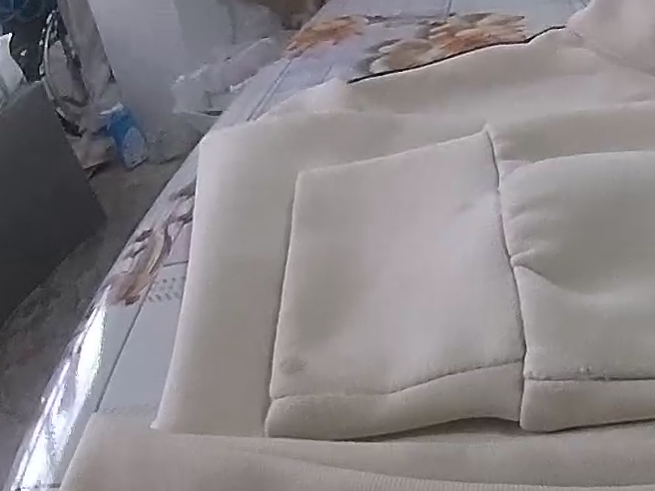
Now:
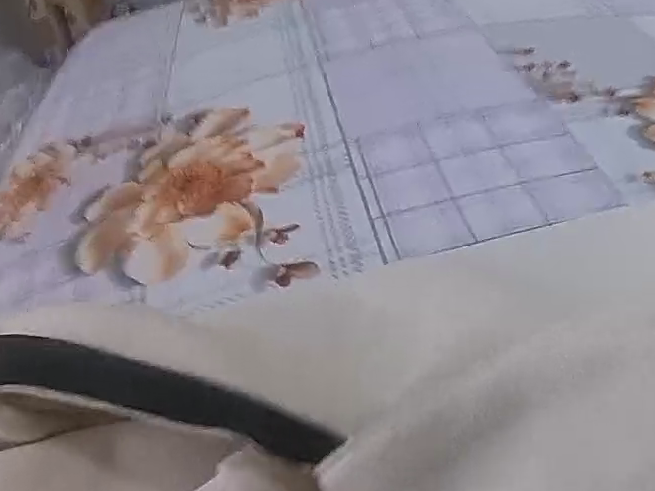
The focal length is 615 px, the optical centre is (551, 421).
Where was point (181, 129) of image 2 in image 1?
[463, 20]
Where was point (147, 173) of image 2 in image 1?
[435, 36]
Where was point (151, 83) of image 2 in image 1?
out of view
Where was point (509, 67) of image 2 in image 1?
out of view
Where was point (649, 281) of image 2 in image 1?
out of view
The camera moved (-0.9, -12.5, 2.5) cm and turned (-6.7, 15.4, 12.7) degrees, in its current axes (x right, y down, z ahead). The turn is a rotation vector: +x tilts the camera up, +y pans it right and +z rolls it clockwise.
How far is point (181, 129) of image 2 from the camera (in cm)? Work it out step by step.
Match in image 1: (463, 20)
Lens distortion: too large to triangulate
Depth ≈ 26.0 cm
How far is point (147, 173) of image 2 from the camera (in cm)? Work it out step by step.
Match in image 1: (435, 36)
Lens distortion: too large to triangulate
Depth ≈ 24.0 cm
